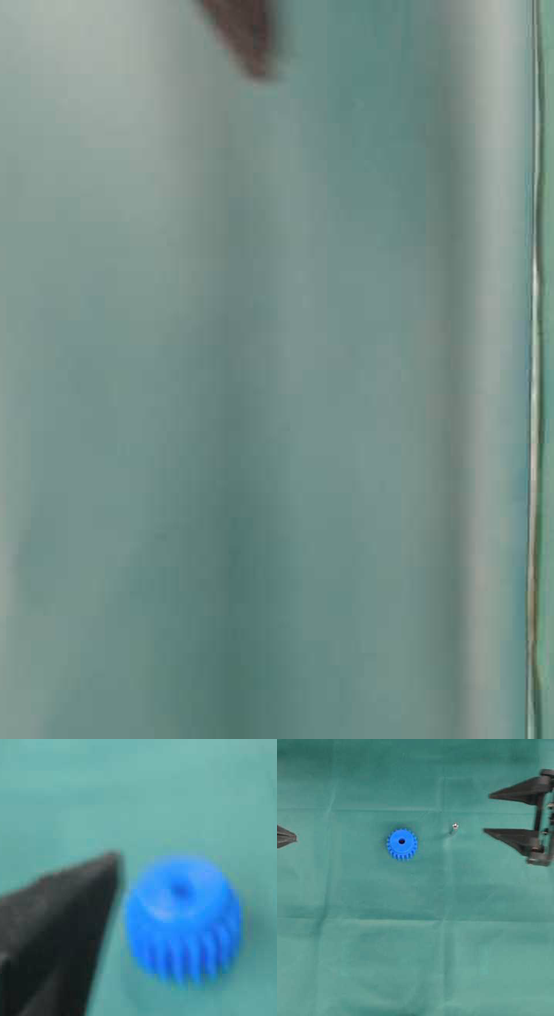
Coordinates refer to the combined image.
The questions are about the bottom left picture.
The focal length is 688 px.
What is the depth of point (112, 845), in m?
0.464
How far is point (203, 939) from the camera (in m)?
0.367
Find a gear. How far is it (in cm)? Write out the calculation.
Location: (183, 919)
Endpoints: (184, 857), (184, 983)
Size in the image = 983 - 857 = 126 px
Physical size ≈ 7.0 cm
Depth = focal length * physical size / size in the image = 688 * 7.0 / 126 = 38.2 cm
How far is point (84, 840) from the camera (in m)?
0.467
